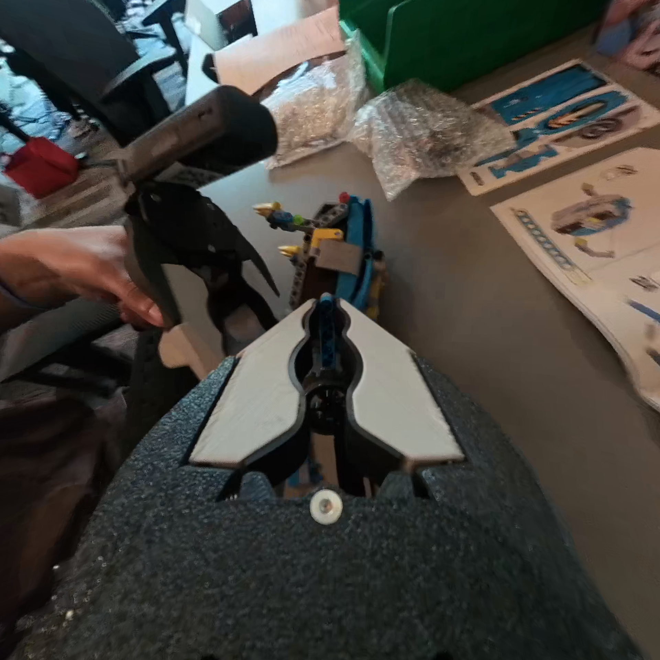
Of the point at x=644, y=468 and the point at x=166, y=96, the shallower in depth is the point at x=644, y=468.
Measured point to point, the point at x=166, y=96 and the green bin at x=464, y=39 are 306.1 cm apart.
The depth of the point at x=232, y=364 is 9.1 cm.
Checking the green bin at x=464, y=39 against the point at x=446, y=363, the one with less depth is the point at x=446, y=363.
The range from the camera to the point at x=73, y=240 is 20.6 cm.
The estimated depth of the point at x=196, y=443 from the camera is 6.7 cm.
